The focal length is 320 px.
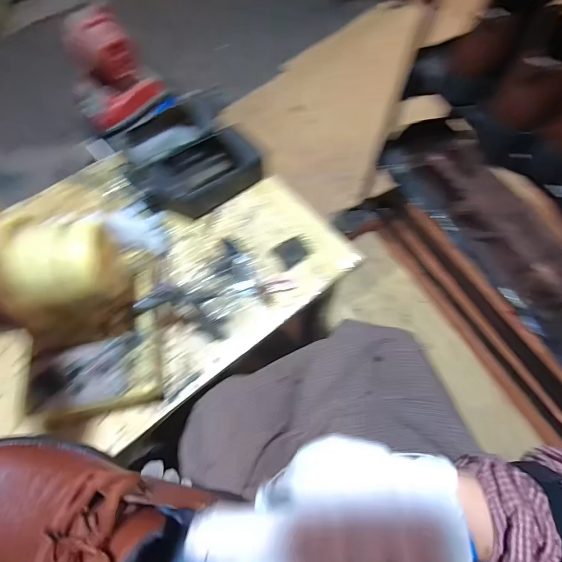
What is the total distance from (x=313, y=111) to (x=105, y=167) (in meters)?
1.051

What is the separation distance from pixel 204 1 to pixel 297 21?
0.379m

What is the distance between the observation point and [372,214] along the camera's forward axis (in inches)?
42.15

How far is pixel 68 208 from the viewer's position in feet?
1.944

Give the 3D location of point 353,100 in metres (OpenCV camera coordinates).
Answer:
(0.297, -0.744, 1.302)

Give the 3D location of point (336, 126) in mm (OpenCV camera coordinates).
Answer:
(238, -671, 1372)

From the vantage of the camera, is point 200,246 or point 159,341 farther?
point 200,246

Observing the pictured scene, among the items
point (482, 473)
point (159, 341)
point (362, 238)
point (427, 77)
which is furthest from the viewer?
point (362, 238)

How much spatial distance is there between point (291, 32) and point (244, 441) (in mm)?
1557

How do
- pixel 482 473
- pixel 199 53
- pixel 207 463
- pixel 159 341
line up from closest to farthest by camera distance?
pixel 482 473 → pixel 207 463 → pixel 159 341 → pixel 199 53

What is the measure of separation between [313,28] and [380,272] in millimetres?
1117

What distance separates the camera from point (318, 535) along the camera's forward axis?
0.201m

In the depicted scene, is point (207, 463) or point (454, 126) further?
point (454, 126)

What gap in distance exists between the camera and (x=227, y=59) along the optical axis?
1329 mm

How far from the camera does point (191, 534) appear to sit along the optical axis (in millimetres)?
204

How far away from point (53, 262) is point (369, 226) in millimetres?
946

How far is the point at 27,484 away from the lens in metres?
0.250

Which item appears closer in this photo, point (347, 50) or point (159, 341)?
point (159, 341)

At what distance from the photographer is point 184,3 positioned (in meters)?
1.143

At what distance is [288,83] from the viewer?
4.618ft

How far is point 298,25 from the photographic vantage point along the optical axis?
1.321m

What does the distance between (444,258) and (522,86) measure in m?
0.569

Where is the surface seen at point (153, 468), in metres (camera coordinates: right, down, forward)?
(-0.134, 0.196, 0.331)
